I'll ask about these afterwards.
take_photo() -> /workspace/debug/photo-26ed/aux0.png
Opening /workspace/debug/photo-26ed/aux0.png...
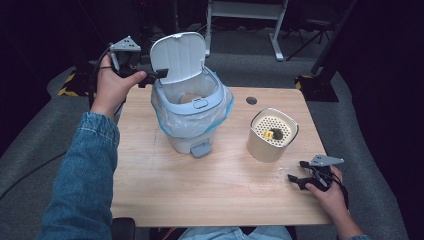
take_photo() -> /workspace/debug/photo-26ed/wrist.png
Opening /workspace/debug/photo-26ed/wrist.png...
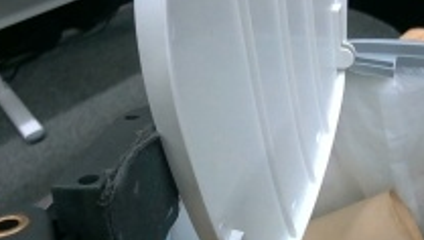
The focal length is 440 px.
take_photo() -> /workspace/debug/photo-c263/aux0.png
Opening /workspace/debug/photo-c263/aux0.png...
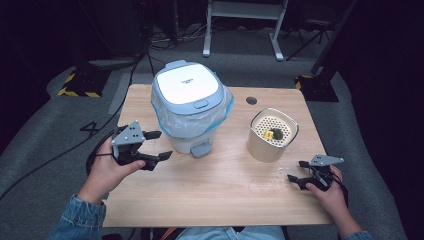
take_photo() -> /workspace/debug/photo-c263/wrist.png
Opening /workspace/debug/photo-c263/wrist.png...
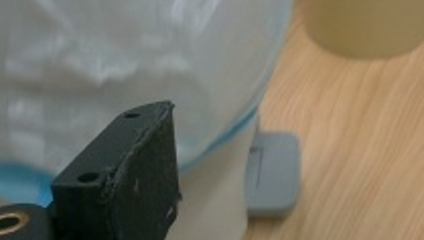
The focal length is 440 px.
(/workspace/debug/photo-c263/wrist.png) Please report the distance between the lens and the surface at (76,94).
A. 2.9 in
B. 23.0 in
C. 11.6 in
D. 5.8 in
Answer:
D
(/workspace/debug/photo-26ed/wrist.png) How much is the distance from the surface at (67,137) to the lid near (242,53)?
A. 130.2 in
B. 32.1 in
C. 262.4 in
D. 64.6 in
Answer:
D
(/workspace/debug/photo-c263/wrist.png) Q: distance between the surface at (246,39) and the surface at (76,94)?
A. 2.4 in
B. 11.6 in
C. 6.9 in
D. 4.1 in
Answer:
A
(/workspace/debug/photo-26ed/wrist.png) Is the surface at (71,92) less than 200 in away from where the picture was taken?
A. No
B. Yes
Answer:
B
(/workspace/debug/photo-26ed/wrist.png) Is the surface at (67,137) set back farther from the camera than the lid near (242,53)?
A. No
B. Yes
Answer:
B
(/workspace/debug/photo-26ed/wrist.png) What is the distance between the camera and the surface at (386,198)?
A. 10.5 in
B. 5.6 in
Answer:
A
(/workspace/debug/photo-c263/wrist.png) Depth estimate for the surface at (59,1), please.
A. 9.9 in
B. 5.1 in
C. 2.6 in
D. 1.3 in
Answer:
B
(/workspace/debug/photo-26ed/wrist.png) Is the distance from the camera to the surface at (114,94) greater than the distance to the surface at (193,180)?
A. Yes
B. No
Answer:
A
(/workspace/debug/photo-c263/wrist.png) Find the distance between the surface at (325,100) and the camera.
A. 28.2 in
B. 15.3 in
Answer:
B
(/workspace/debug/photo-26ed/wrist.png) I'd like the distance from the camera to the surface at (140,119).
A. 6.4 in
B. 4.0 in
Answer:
B
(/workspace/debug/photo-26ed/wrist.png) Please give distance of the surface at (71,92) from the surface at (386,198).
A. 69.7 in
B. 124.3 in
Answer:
A
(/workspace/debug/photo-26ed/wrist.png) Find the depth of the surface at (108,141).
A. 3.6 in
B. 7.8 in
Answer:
A
